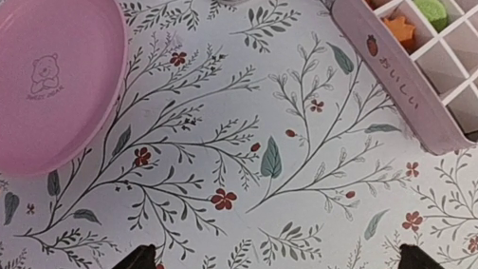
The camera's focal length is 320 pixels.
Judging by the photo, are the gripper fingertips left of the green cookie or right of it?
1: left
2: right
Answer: 1: left
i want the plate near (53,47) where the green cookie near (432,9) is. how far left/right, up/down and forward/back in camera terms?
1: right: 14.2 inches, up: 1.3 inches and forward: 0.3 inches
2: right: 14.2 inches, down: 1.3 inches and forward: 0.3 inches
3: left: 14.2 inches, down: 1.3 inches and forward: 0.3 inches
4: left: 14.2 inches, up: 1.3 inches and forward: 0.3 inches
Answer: 1: right: 14.2 inches, up: 1.3 inches and forward: 0.3 inches
